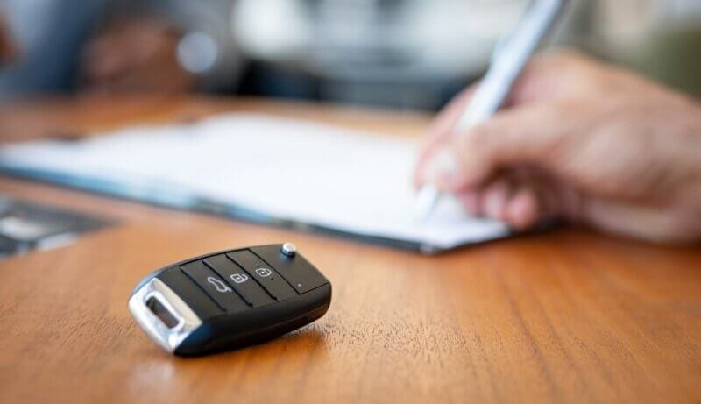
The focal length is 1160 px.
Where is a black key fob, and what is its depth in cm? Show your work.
Location: (230, 299)
Edges: (132, 315), (329, 283)
Size in pixels = √((329 - 132)² + (315 - 283)²) = 200 px
Real size ≈ 6.6 cm
Depth = focal length × real size / size in pixels = 1160 × 6.6 / 200 = 38.3 cm
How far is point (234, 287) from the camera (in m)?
0.39
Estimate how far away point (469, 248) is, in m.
0.54
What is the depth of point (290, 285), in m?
0.40
